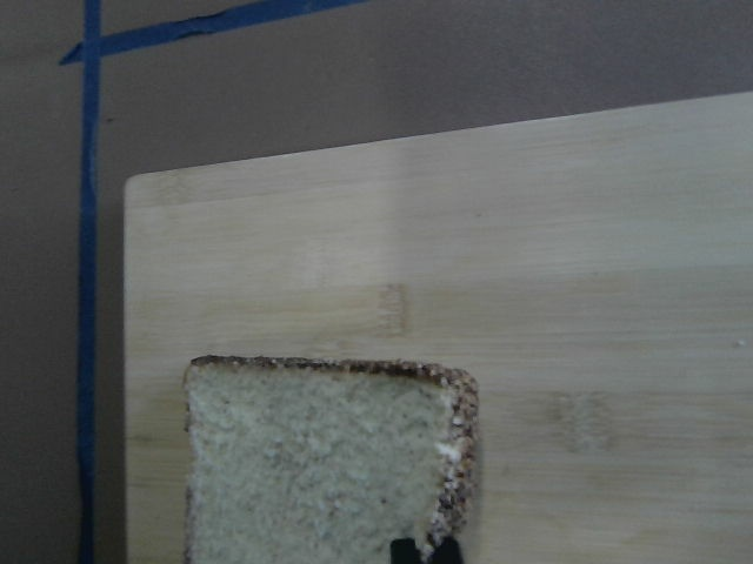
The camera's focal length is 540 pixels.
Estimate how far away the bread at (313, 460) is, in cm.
16.8
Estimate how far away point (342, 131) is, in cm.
22.2
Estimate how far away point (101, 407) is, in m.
0.242
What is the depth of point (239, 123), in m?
0.237
